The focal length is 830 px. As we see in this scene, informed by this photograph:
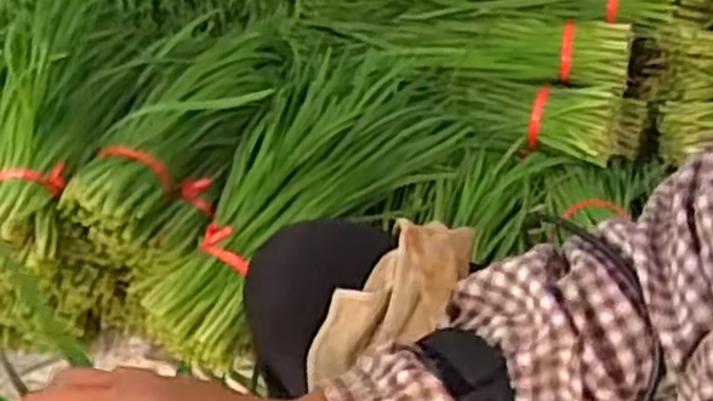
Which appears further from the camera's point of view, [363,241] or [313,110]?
[313,110]

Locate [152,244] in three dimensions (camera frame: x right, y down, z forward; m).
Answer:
(-0.210, 0.044, 0.879)

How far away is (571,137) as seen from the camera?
39.45 inches

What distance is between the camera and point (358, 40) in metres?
1.217

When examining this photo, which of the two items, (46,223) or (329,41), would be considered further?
(329,41)

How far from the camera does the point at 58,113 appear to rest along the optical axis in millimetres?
875

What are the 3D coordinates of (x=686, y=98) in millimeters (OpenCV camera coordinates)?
(422, -130, 1023)

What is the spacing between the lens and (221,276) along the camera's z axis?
2.740ft

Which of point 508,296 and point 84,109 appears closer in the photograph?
point 508,296

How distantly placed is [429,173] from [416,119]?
6.8cm

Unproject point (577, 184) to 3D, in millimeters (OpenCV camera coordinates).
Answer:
(261, -18, 960)

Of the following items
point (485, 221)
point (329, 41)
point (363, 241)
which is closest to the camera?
point (363, 241)

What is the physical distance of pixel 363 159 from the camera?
950mm

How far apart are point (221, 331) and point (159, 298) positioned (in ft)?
0.222

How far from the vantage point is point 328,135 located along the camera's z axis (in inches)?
37.12

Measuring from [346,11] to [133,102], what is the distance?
394 mm

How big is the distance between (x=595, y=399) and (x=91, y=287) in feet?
2.117

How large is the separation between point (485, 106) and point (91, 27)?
0.489 metres

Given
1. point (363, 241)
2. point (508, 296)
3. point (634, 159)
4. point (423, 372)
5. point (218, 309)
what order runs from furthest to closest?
point (634, 159) > point (218, 309) > point (363, 241) > point (508, 296) > point (423, 372)

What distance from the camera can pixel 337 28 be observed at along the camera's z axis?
1249 mm

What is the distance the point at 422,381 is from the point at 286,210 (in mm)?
528

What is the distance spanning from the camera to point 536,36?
112.8 cm

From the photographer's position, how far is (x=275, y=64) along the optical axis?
1112 mm
